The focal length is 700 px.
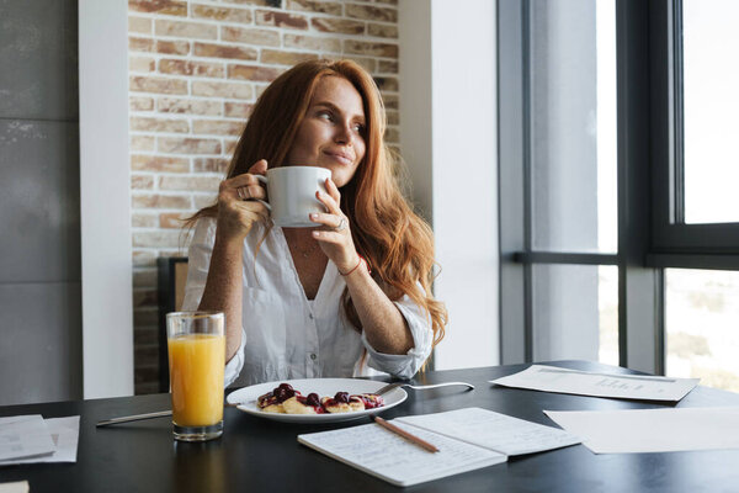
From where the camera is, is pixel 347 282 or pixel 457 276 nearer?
pixel 347 282

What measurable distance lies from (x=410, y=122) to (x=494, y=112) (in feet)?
1.18

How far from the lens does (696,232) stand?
209cm

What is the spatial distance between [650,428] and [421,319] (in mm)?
642

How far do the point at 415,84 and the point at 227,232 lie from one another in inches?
72.8

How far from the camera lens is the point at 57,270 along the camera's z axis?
2.48 meters

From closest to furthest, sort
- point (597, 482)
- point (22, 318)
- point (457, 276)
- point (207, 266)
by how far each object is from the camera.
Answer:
point (597, 482) → point (207, 266) → point (22, 318) → point (457, 276)

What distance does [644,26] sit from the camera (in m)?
2.29

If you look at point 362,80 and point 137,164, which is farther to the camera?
point 137,164

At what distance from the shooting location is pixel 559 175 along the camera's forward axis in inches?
109

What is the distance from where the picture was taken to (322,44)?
302 centimetres

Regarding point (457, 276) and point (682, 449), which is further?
point (457, 276)

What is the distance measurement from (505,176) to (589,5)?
0.73 m

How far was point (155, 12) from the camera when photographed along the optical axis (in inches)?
108

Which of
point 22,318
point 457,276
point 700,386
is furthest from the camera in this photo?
point 457,276

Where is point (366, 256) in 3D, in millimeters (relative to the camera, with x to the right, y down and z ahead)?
(-7, 25, 1654)

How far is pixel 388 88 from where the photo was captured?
3.12 m

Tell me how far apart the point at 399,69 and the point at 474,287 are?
1034 millimetres

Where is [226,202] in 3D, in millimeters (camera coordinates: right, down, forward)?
(-261, -80, 1279)

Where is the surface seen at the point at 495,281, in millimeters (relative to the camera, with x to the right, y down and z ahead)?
(537, 149, 2986)

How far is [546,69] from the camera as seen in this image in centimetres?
287

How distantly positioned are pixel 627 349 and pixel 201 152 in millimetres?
1742

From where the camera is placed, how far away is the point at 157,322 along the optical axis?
2.69 metres
